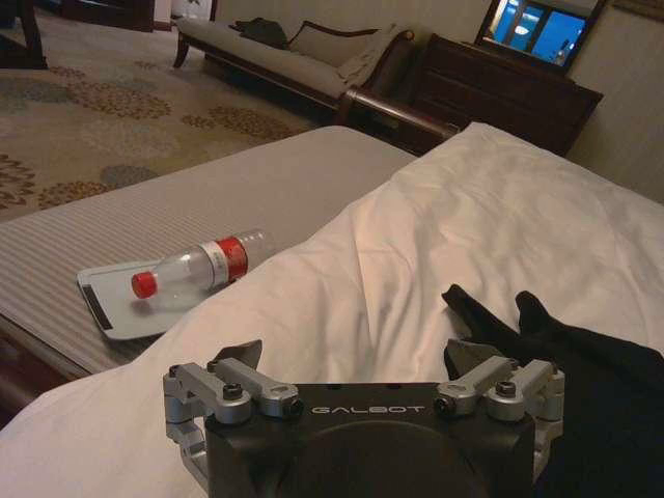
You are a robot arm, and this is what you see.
camera depth of point column 258, row 256 (m) ... 0.61
camera depth of point column 49, row 103 (m) ... 1.98
camera depth of the striped woven bench at column 156, row 213 (m) ... 0.72
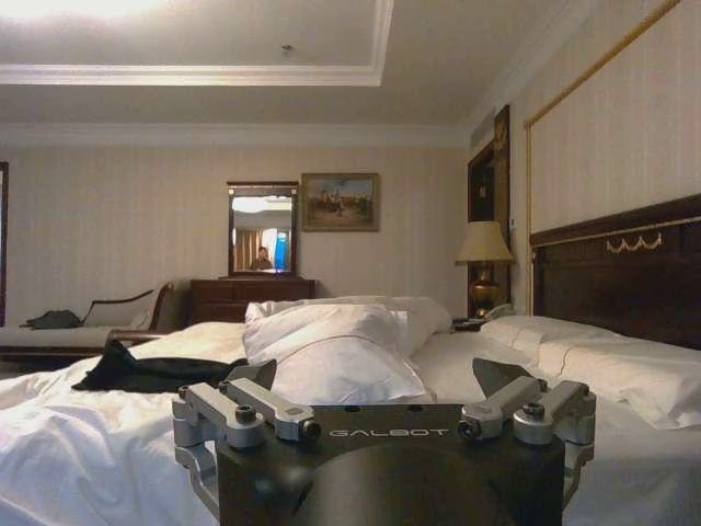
camera depth of the bed at column 66, row 438 (m) ... 0.81
camera depth of point column 147, row 220 (m) ... 4.23
camera depth of the black clothes at column 142, row 369 (m) ... 1.12
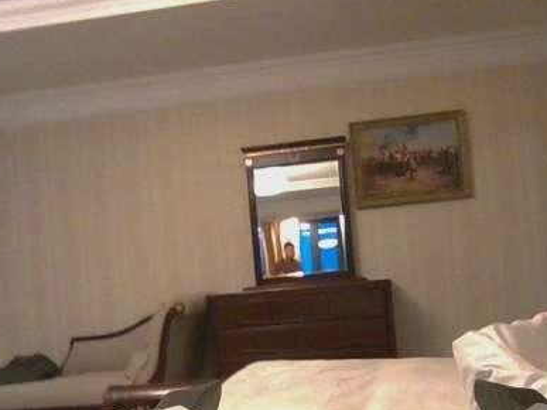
camera depth of point column 447, row 242 (m) ... 3.53
camera depth of point column 455, row 153 (m) ... 3.59
camera depth of point column 146, row 19 (m) ... 3.22
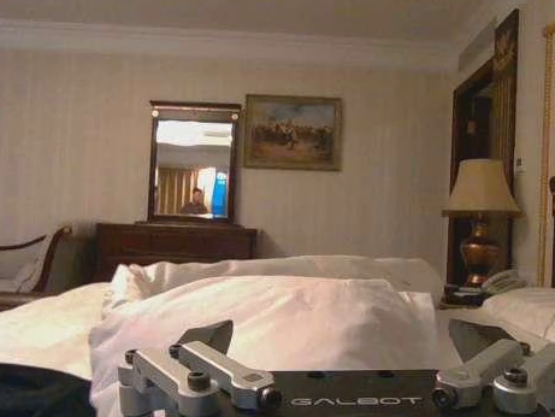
camera depth of point column 407, row 192 (m) ... 3.68
camera depth of the lit lamp at column 480, row 215 (m) ... 2.39
camera depth of point column 248, row 98 (m) ... 3.76
